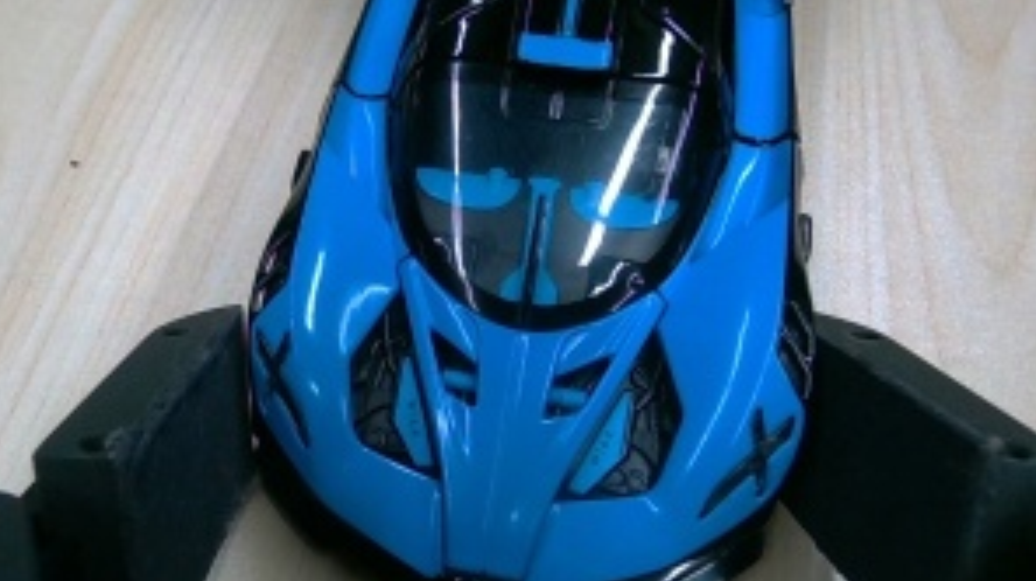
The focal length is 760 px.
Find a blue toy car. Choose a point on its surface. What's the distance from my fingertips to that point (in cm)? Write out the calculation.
Where the fingertips would meet: pixel (509, 348), depth: about 11.2 cm
Blue toy car: pixel (530, 309), depth: about 8.0 cm
Forward = object depth - fingertip depth = 8.0 - 11.2 = -3.2 cm
Right of the fingertips: about -0.1 cm
Down from the fingertips: about -0.6 cm
Distance = sqrt(forward^2 + right^2 + down^2) = sqrt((-3.2)^2 + (-0.1)^2 + (-0.6)^2) = 3.3 cm
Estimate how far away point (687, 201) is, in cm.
8.4
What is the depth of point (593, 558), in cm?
7.5
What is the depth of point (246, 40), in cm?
14.1
